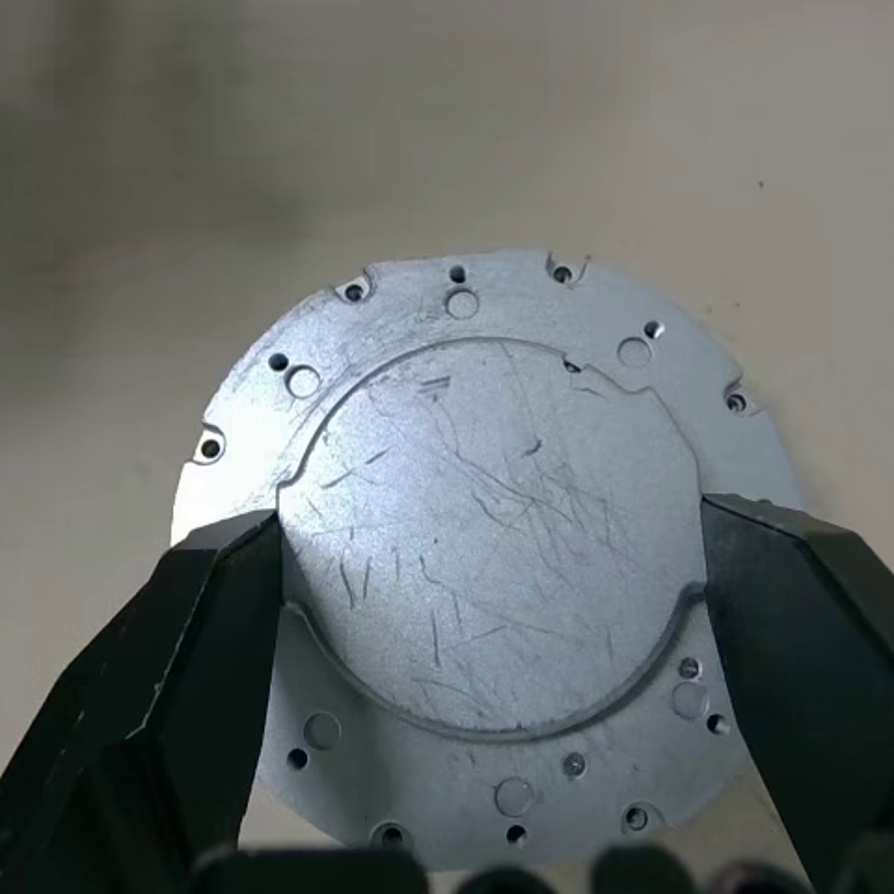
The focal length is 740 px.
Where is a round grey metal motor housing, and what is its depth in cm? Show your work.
Position in the image: (488, 438)
Edge pixels: (280, 633), (782, 450)
Apparent span = √((782 - 280)² + (633 - 450)²) = 534 px
True span ≈ 7.4 cm
Distance from the camera = focal length × true span / apparent span = 740 × 7.4 / 534 = 10.3 cm
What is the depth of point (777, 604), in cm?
8.0
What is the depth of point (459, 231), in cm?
14.8
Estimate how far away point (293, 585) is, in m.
0.098
